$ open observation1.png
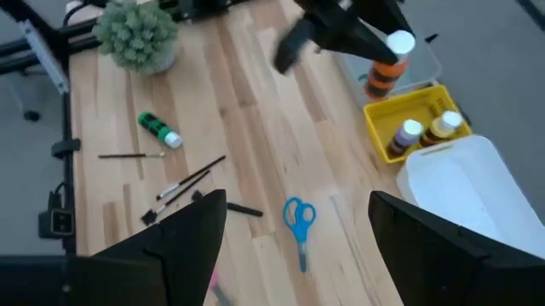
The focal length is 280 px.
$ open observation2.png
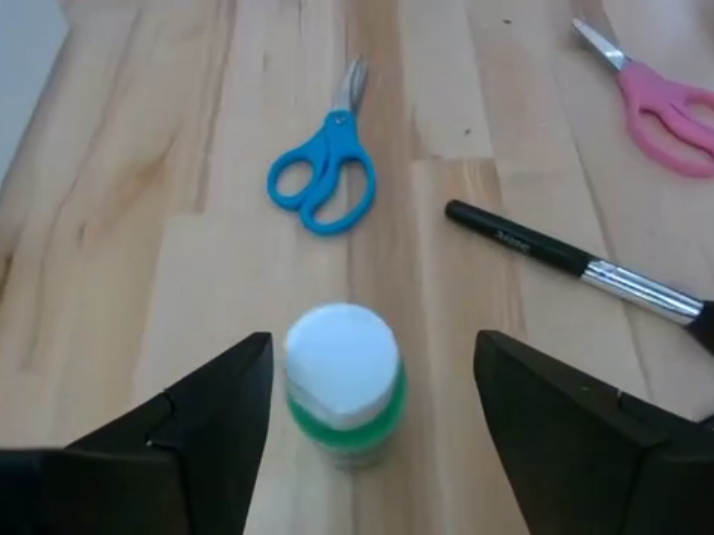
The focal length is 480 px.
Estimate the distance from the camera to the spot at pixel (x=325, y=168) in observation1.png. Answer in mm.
518

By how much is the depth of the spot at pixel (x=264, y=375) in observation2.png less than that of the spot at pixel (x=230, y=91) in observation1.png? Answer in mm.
504

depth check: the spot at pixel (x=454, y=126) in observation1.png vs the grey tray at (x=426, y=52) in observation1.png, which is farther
grey tray at (x=426, y=52) in observation1.png

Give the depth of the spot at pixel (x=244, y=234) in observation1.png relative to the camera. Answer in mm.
489

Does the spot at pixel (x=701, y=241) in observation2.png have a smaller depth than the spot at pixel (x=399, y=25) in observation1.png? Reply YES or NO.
YES.

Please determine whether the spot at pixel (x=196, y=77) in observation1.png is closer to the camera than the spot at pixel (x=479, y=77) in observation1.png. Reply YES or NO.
YES.

